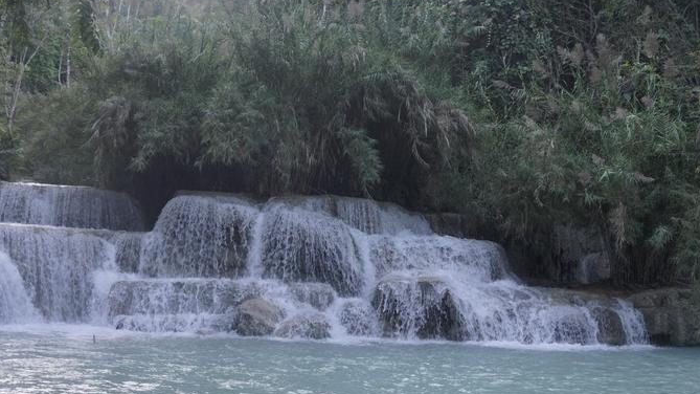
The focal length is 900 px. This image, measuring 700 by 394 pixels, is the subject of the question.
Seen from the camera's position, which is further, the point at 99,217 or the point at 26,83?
the point at 26,83

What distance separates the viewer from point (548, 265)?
15192 millimetres

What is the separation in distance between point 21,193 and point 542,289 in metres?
8.88

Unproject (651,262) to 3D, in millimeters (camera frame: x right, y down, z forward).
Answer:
(4684, 1018, 13697)

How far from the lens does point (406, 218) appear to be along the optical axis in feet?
49.1

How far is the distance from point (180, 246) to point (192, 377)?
575 centimetres

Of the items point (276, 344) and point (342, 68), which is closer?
point (276, 344)

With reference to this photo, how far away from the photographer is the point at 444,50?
16619 millimetres

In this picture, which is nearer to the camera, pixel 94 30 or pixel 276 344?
pixel 94 30

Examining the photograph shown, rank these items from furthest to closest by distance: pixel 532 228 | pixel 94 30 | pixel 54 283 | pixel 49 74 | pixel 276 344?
pixel 49 74 → pixel 532 228 → pixel 54 283 → pixel 276 344 → pixel 94 30

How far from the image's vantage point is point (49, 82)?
29.2 metres

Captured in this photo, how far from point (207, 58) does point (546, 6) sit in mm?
7545

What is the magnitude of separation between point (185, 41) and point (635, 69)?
7695 mm

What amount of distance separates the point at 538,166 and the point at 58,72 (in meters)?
19.2

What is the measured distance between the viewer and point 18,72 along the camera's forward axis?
2646 centimetres

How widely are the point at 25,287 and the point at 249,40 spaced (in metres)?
5.56

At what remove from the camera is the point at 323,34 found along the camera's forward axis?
15.1m

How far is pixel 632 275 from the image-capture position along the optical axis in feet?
46.1

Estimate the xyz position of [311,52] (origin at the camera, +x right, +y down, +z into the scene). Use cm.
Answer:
(-64, -241, 1511)

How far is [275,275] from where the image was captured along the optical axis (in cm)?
1337

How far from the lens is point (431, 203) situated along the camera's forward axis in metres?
16.2

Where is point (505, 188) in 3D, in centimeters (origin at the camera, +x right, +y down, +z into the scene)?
(245, -14, 1395)

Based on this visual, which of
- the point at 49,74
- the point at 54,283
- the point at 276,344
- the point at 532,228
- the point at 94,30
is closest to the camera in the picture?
the point at 94,30
